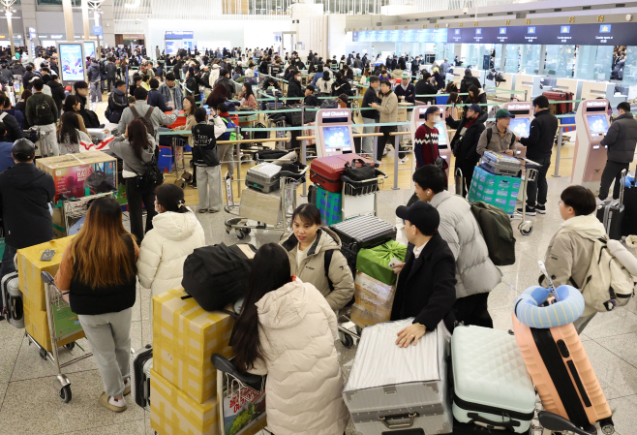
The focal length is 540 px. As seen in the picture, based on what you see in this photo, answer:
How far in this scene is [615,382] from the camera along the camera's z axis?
3805 mm

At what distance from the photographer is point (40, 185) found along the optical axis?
4.31 metres

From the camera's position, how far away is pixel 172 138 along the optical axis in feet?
29.5

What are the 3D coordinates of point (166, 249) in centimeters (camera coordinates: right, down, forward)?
(-95, 20, 336)

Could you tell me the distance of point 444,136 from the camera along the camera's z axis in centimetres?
803

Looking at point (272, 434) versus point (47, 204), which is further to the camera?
point (47, 204)

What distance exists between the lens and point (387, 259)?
353cm

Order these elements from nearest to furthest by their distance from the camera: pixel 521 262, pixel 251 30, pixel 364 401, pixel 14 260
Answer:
pixel 364 401
pixel 14 260
pixel 521 262
pixel 251 30

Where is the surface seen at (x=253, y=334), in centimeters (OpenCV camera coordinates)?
(-30, 53, 246)

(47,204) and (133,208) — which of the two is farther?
(133,208)

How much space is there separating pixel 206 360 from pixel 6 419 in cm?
174

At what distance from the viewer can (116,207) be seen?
10.2 feet

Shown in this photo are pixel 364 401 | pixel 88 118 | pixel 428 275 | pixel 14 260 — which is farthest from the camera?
pixel 88 118

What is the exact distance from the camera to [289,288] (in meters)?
2.44

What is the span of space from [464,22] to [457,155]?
45.3 ft

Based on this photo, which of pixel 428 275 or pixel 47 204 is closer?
pixel 428 275

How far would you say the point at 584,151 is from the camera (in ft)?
27.9

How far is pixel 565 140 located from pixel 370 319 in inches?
432

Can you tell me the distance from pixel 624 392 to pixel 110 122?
996 centimetres

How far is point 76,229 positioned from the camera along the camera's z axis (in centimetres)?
521

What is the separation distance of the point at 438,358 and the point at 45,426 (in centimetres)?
251

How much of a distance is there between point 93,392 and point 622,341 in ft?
13.3

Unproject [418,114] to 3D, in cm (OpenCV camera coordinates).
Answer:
(144, -147, 777)
